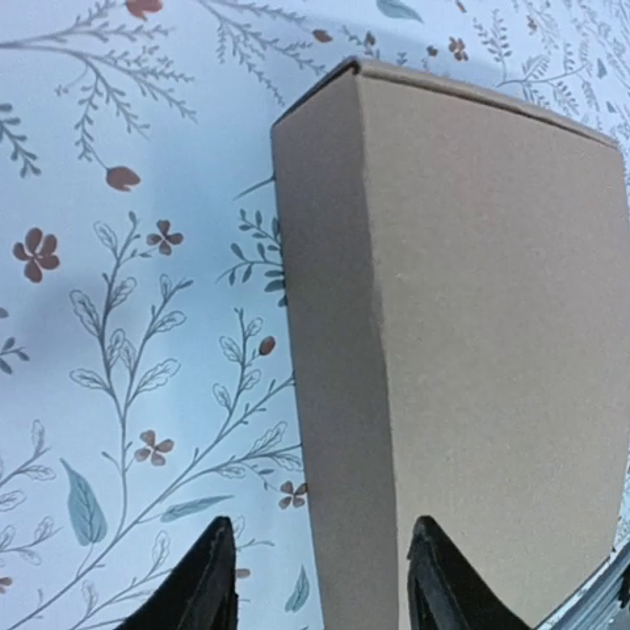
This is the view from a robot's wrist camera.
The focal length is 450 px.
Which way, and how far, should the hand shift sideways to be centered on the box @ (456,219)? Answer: 4.1 centimeters right
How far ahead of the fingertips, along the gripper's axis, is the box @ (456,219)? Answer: 7.1 centimeters
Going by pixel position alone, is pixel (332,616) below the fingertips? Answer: yes
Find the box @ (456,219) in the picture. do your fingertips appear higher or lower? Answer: lower
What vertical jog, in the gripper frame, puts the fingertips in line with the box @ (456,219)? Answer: 5.6 centimeters up
